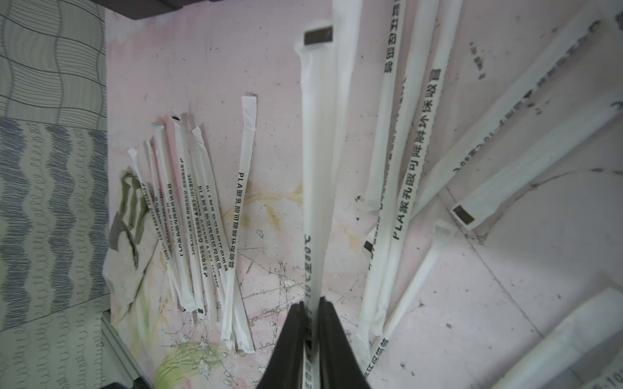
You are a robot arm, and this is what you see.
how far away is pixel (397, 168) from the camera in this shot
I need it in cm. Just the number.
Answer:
14.0
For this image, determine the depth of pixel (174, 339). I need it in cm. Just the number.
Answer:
31.8
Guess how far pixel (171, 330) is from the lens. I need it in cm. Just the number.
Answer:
32.3
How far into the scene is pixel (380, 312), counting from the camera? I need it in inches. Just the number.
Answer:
5.9
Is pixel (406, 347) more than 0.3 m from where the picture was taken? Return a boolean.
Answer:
false
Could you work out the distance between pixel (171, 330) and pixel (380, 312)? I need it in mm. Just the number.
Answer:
326
